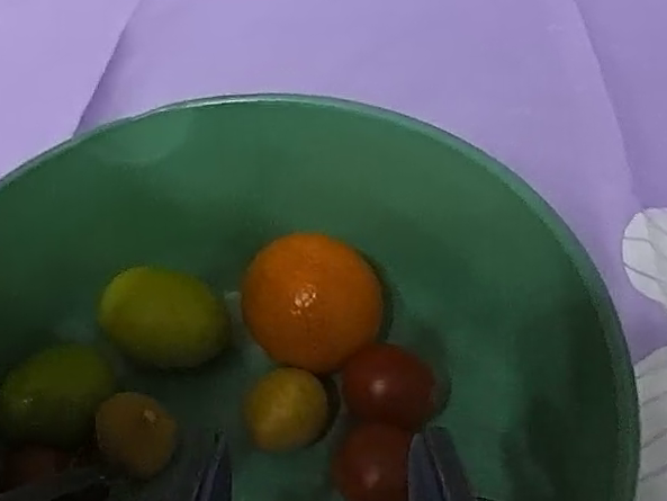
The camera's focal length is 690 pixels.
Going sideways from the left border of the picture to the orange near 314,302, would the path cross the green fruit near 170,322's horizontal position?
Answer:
yes
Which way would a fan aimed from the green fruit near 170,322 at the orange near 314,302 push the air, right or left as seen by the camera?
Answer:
right
